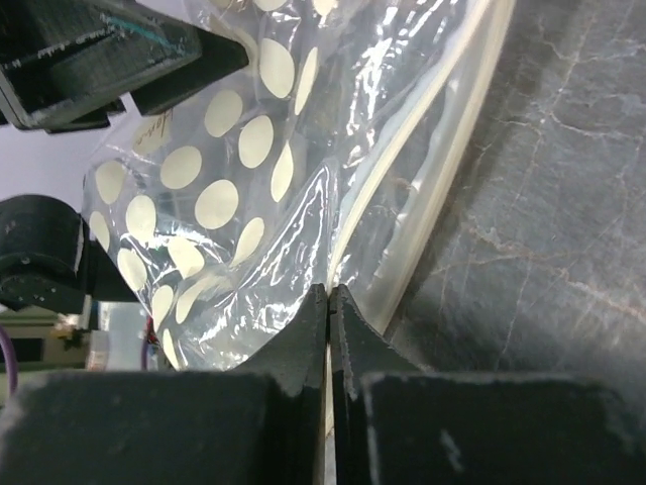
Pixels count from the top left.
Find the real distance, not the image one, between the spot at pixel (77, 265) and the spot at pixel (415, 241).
31.3 cm
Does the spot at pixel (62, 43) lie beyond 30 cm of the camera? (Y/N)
N
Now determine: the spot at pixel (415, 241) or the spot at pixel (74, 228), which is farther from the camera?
the spot at pixel (74, 228)
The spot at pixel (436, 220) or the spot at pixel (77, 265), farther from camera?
the spot at pixel (77, 265)
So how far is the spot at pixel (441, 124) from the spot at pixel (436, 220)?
2.9 cm
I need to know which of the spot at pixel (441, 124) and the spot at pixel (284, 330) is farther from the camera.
the spot at pixel (441, 124)
